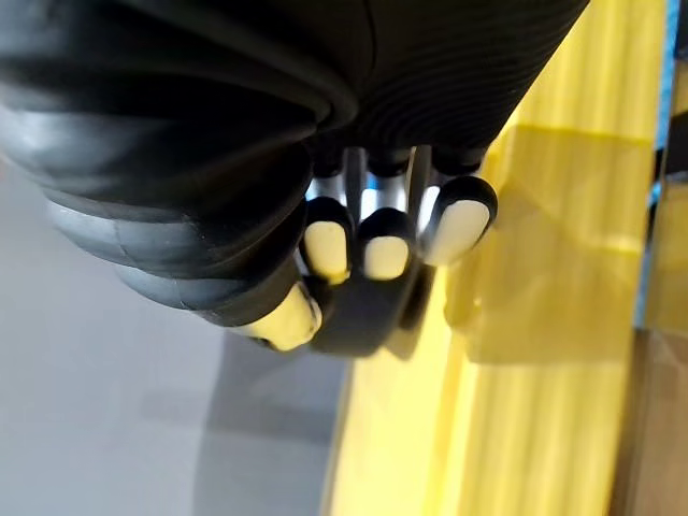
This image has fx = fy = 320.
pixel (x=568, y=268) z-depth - 15cm
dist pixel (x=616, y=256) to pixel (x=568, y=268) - 2cm
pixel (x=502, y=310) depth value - 15cm
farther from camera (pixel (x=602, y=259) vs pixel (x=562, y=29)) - pixel (x=602, y=259)
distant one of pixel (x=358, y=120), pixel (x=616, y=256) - pixel (x=616, y=256)
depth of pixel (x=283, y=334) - 10cm
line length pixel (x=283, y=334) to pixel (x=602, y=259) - 15cm
